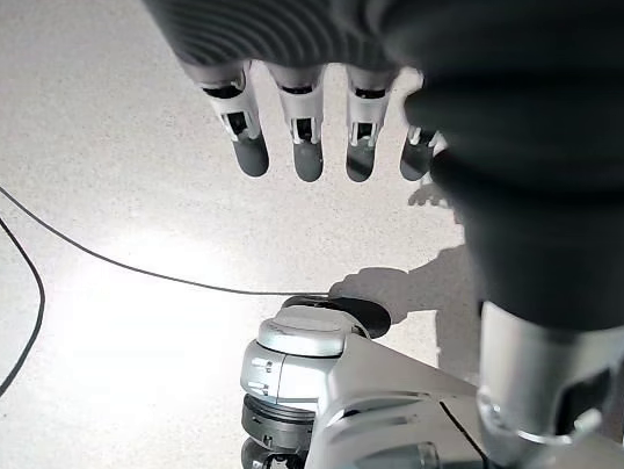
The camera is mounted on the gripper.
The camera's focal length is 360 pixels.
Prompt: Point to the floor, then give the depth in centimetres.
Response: (101, 316), 62.5 cm

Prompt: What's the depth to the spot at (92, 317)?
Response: roughly 62.5 cm

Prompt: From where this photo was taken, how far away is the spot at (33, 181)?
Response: roughly 65.6 cm

